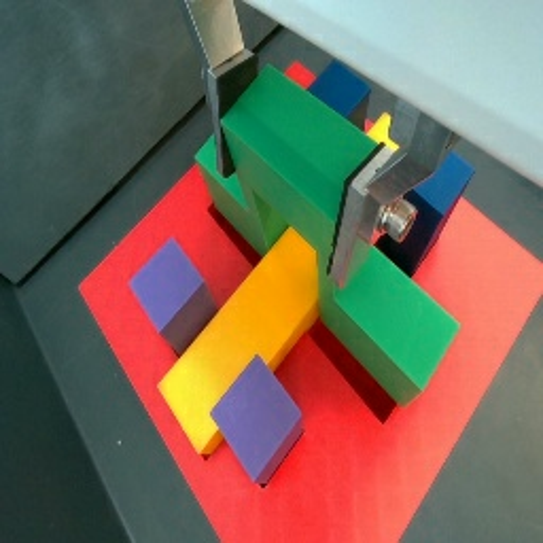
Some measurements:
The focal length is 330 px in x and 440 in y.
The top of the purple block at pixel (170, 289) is 10.7 cm above the tabletop.
